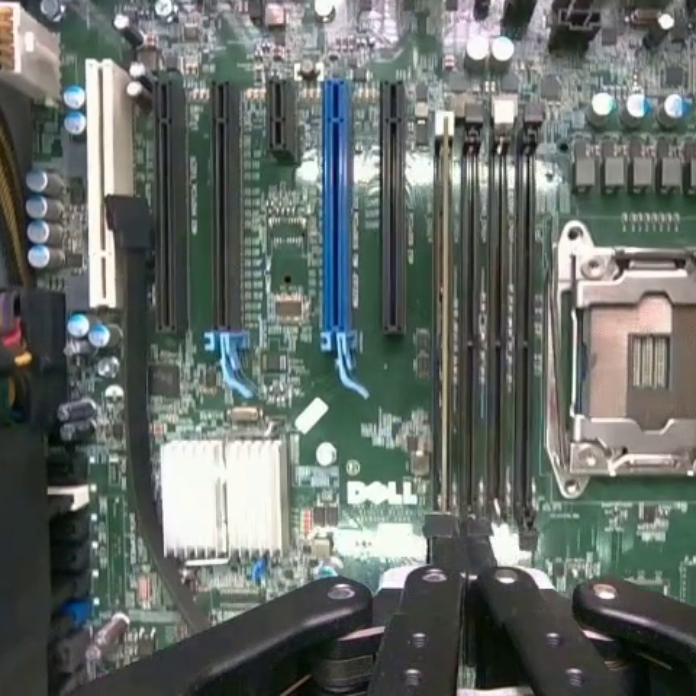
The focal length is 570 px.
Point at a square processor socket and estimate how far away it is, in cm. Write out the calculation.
Pixel: (650, 363)
Edges: (648, 250), (648, 476)
Size in the image = 476 - 250 = 226 px
True size ≈ 8.4 cm
Depth = focal length · true size / size in the image = 570 · 8.4 / 226 = 21.2 cm
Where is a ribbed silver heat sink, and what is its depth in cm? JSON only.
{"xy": [225, 492], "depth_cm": 20.9}
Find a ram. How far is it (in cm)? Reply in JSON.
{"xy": [442, 318], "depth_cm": 21.3}
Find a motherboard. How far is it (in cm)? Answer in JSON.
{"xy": [402, 434], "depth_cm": 21.7}
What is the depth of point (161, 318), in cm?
20.7
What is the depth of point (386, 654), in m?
0.08
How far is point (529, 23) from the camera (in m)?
0.21
